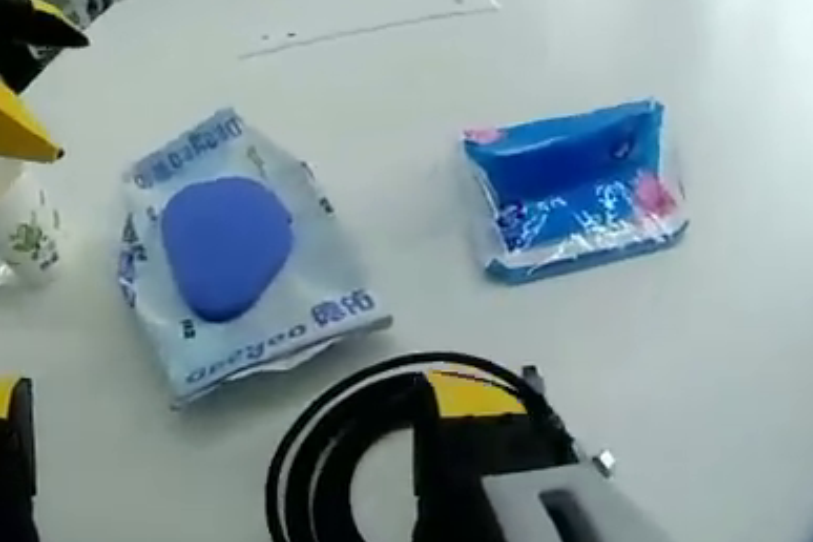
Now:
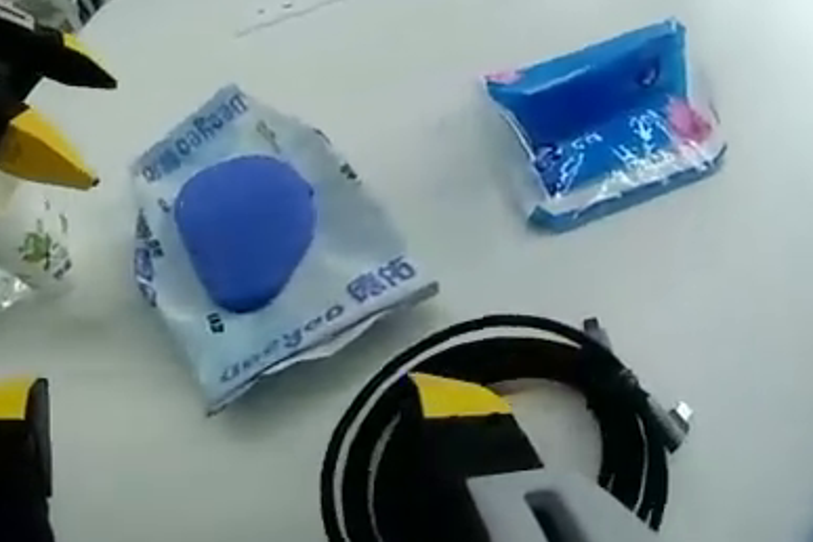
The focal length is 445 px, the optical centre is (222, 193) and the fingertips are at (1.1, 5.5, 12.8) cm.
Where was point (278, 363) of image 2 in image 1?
[240, 371]
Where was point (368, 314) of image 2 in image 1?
[327, 336]
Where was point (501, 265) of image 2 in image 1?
[455, 308]
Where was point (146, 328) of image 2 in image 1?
[122, 326]
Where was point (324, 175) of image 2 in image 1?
[304, 205]
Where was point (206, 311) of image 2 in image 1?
[181, 317]
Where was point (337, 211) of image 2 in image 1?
[311, 240]
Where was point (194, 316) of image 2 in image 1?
[169, 320]
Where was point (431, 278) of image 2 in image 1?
[387, 311]
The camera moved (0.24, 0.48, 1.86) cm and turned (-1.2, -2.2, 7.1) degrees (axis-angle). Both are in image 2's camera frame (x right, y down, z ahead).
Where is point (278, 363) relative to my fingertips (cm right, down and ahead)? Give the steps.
Same point in image 1: (240, 371)
Lens distortion: small
With the camera's turn undone = (240, 371) rotated by (1.2, 2.2, -7.1) degrees = (278, 356)
Disparity in y = 356 - 363 = -7 px, too small to triangulate
Depth by eye ≈ 15.5 cm
Right of the camera ≈ 2.1 cm
Down from the camera ≈ 6.3 cm
Offset = (right, down, depth) - fingertips = (2.1, 6.3, 15.5) - (1.1, 5.5, 12.8) = (1.0, 0.8, 2.7) cm
Between the fingers? no
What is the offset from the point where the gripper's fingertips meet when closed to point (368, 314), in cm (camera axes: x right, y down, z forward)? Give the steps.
Same point in image 1: (327, 336)
Lens distortion: small
With the camera's turn undone = (327, 336) rotated by (1.2, 2.2, -7.1) degrees = (361, 312)
Disparity in x = 361 - 368 = -7 px, too small to triangulate
Depth by eye ≈ 15.7 cm
Right of the camera ≈ 5.5 cm
Down from the camera ≈ 4.6 cm
Offset = (right, down, depth) - fingertips = (5.5, 4.6, 15.7) - (1.1, 5.5, 12.8) = (4.4, -0.9, 2.9) cm
Between the fingers? no
